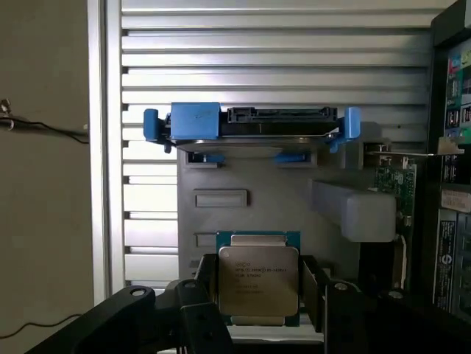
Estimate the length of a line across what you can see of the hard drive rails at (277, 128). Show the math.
True size ≈ 10.9 cm
Edges: (143, 127), (360, 129)
Size in the image = √((360 - 143)² + (129 - 127)²) = 217 px
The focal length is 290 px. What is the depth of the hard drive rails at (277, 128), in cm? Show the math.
Depth = focal length · true size / size in the image = 290 · 10.9 / 217 = 14.6 cm
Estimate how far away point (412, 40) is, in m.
0.293
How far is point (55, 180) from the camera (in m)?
1.165
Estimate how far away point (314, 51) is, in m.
0.300
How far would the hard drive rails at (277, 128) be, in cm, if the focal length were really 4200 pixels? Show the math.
Depth = focal length · true size / size in the image = 4200 · 10.9 / 217 = 211.0 cm
